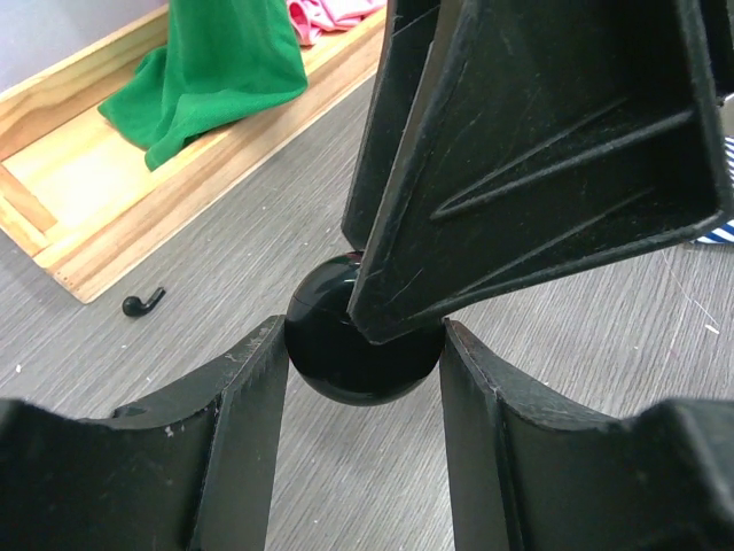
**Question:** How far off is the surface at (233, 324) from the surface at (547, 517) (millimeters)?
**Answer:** 289 millimetres.

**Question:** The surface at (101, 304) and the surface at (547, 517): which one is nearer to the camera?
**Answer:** The surface at (547, 517).

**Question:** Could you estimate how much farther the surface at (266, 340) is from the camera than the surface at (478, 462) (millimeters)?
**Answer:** 28 millimetres.

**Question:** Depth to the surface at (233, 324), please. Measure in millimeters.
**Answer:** 325 millimetres.

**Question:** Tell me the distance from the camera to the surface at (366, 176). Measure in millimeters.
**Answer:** 147 millimetres.

